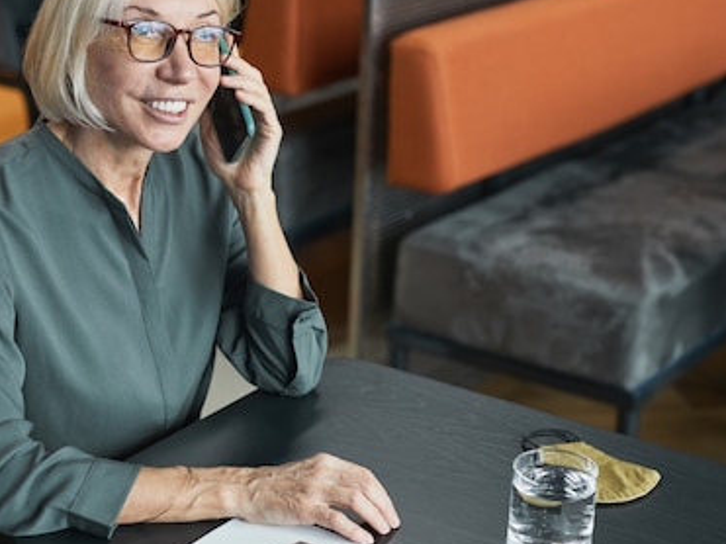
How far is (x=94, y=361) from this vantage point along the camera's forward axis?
202cm

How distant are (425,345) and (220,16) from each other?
162 centimetres

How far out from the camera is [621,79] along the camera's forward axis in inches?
165

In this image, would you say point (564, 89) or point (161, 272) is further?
point (564, 89)

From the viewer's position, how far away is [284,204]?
14.2ft

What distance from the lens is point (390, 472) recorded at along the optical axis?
191cm

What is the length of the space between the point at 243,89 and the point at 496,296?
141 centimetres

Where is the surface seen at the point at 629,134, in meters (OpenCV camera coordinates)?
(0.79, -0.41, 4.83)

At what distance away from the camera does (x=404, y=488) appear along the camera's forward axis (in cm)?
187

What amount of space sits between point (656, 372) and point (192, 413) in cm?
144

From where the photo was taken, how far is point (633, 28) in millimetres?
4215

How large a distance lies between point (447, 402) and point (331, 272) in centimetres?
272

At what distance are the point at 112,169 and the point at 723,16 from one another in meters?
3.04

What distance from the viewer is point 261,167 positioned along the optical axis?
7.11ft

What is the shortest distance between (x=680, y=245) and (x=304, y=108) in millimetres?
1277

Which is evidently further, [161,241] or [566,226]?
[566,226]

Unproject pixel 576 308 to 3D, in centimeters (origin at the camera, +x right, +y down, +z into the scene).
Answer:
(44, 7, 333)

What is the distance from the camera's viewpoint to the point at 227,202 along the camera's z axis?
2209 mm

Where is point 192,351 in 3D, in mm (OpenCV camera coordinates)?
(-226, 105, 2154)

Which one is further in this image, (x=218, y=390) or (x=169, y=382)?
(x=218, y=390)

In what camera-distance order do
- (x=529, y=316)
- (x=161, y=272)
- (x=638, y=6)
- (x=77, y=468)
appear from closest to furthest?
(x=77, y=468)
(x=161, y=272)
(x=529, y=316)
(x=638, y=6)

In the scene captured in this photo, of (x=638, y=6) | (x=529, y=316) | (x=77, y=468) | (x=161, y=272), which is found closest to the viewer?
(x=77, y=468)

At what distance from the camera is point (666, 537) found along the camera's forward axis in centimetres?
179
